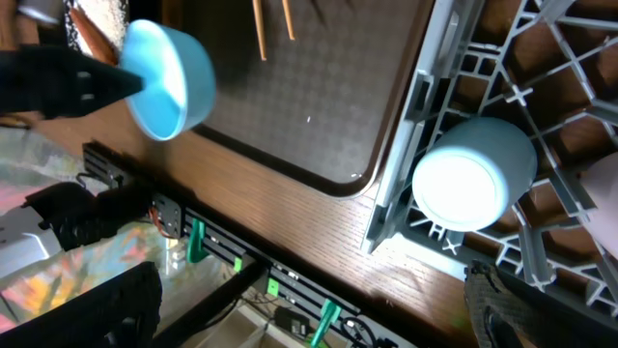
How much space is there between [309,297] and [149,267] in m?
0.342

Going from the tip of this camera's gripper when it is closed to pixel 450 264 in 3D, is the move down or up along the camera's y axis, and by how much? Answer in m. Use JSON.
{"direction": "down", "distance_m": 0.049}

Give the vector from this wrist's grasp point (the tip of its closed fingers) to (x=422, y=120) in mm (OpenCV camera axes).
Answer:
(83, -72, 127)

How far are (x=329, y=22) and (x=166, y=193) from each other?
1.208 feet

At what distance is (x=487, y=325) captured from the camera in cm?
8.2

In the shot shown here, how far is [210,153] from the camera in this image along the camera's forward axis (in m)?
0.457

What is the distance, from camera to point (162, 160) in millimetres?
522

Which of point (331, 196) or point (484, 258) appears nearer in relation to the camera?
point (484, 258)

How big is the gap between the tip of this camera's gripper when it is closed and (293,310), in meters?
0.368

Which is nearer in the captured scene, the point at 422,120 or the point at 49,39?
the point at 422,120

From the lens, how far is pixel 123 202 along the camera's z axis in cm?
49.2

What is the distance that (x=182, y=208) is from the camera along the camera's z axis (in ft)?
1.613

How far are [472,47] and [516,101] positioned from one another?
54 millimetres

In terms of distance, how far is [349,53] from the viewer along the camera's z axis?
0.310 metres

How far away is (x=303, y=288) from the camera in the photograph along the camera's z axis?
0.404 m

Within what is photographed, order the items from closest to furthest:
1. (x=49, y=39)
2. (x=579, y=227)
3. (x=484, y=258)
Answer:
(x=579, y=227)
(x=484, y=258)
(x=49, y=39)

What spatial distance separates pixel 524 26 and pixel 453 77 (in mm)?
56

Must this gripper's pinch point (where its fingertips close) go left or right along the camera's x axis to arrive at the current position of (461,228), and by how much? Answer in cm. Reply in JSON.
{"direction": "right", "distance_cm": 9.8}

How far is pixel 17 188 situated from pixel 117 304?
3.570 ft

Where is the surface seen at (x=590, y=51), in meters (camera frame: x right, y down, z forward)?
(0.191, -0.081, 0.209)

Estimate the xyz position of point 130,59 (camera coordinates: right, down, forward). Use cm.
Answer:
(-19.4, -12.5, 34.3)

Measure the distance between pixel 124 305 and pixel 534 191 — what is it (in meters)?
0.296

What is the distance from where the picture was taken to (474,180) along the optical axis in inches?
7.30

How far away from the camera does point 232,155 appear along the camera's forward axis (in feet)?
1.424

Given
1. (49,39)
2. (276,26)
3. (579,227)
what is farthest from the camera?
(49,39)

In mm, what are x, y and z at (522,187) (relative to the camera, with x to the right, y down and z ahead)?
(146, 10, 209)

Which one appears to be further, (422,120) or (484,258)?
(484,258)
